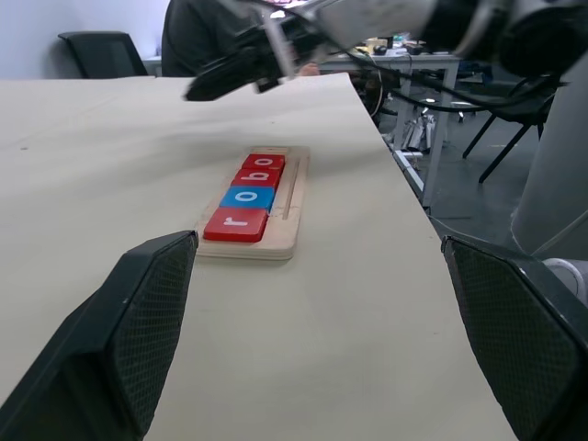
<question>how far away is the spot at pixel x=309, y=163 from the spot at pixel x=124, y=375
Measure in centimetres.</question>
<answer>25.7 centimeters.</answer>
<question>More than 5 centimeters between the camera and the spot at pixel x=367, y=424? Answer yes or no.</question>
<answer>Yes.</answer>
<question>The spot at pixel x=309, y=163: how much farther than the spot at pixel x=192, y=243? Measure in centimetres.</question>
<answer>20.2 centimeters.</answer>
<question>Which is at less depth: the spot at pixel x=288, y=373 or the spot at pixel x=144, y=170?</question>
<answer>The spot at pixel x=288, y=373.</answer>
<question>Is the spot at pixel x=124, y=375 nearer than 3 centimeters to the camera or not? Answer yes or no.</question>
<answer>No.</answer>
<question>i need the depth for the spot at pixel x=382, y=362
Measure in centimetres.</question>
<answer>13.1 centimeters.</answer>
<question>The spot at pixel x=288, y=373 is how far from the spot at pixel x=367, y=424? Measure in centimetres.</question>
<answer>3.2 centimeters.</answer>
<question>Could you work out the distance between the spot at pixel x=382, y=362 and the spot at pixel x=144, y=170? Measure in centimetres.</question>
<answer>24.6 centimeters.</answer>
